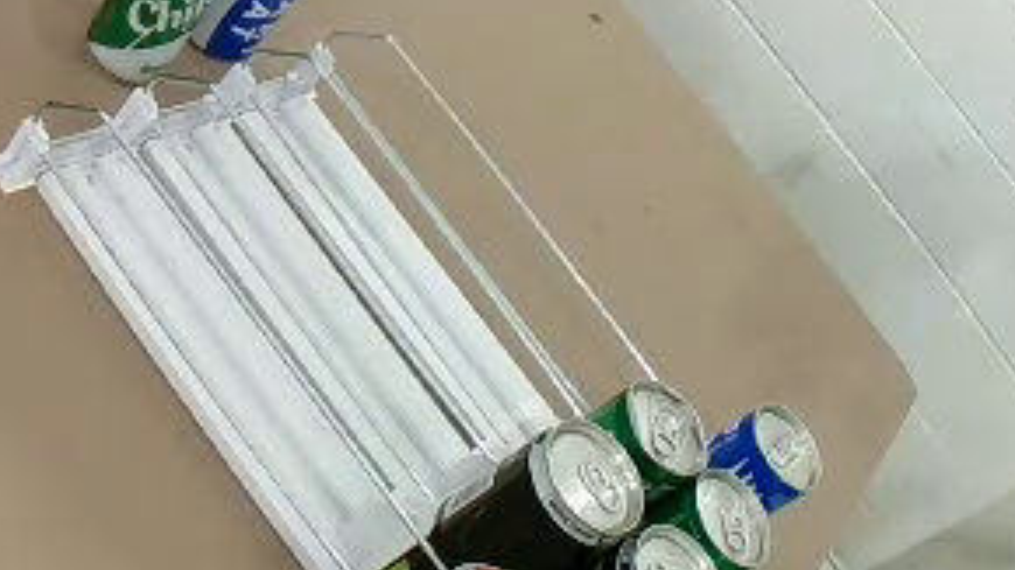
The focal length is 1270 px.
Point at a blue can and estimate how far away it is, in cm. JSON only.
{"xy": [768, 449], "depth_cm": 63.4}
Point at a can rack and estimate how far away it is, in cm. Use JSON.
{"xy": [316, 337], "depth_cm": 65.9}
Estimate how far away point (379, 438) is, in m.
0.649
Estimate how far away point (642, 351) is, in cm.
86.7
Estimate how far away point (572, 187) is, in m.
0.922
